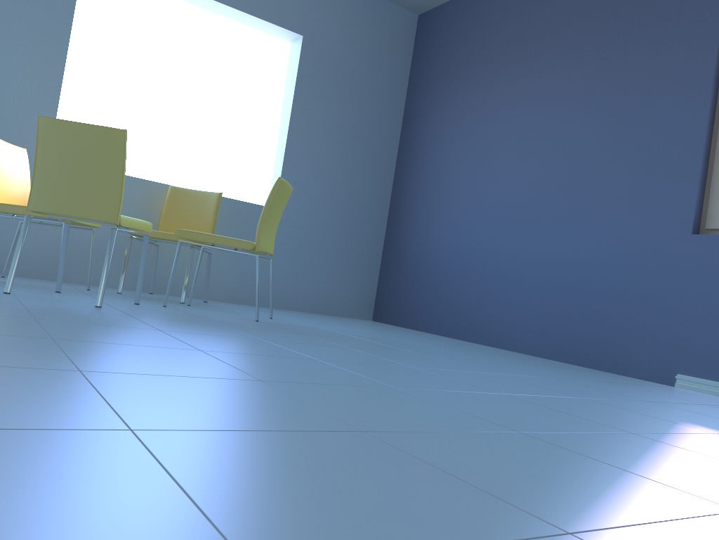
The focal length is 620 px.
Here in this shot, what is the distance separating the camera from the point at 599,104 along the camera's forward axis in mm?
3448

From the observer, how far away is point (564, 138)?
11.9 ft

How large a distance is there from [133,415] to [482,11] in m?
4.24

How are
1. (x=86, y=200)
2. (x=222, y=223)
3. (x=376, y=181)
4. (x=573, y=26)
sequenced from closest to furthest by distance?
1. (x=86, y=200)
2. (x=573, y=26)
3. (x=222, y=223)
4. (x=376, y=181)

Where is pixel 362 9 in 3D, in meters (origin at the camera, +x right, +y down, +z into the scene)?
(0.02, -1.99, 4.76)

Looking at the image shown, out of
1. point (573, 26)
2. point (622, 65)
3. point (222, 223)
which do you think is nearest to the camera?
point (622, 65)

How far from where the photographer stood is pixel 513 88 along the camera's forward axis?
4.02m

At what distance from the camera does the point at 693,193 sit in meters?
2.93

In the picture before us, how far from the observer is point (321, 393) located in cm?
125

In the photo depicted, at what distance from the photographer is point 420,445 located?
0.93 metres

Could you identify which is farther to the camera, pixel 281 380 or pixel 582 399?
pixel 582 399

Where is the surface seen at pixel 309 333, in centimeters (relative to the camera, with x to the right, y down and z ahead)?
(-22, 28, 272)

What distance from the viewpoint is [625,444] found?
1209 millimetres

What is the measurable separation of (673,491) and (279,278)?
12.4ft

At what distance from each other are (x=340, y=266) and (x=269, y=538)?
4271 mm

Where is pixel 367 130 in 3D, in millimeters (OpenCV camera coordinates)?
(63, -1084, 4845)

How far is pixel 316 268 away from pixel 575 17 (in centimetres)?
239

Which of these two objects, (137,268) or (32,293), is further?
(137,268)

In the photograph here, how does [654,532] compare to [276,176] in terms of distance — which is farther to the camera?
[276,176]

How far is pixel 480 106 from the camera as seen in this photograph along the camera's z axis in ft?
14.0

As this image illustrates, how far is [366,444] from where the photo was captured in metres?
0.89

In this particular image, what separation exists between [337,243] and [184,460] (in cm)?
408

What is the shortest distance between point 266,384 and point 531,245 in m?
2.76
